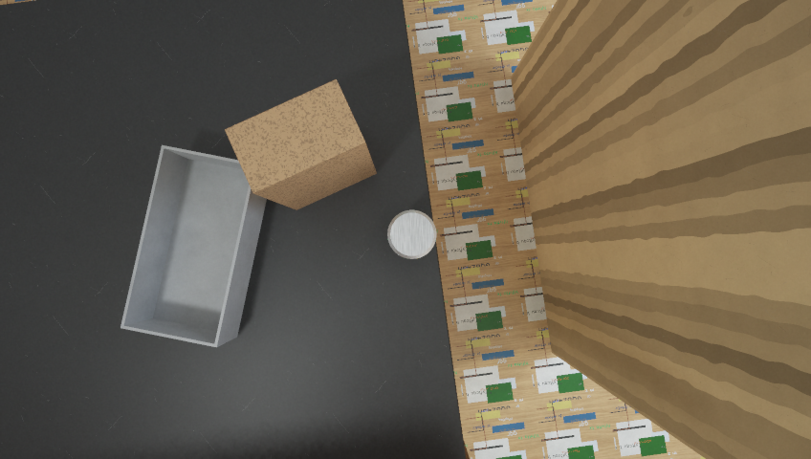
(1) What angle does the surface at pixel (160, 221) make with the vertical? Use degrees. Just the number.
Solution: 0
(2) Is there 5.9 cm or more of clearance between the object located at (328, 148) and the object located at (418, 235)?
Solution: Yes
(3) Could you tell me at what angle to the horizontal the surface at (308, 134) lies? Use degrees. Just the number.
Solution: 0
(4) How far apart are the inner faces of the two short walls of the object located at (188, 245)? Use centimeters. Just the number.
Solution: 25.8
